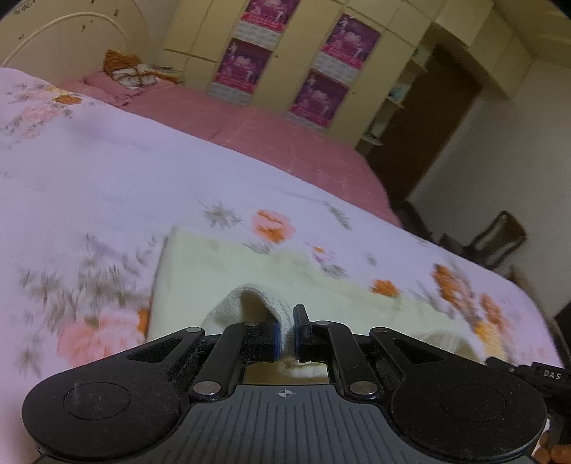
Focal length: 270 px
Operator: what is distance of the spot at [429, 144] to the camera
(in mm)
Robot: Depth: 2719 mm.
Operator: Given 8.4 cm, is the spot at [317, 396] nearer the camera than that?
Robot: Yes
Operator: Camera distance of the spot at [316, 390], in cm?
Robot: About 6.3 cm from the camera.
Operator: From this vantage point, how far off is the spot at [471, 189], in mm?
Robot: Its depth is about 2355 mm.
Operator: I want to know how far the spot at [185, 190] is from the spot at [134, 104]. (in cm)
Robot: Around 124.8 cm, point to point.
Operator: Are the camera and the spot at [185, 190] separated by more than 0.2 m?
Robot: Yes
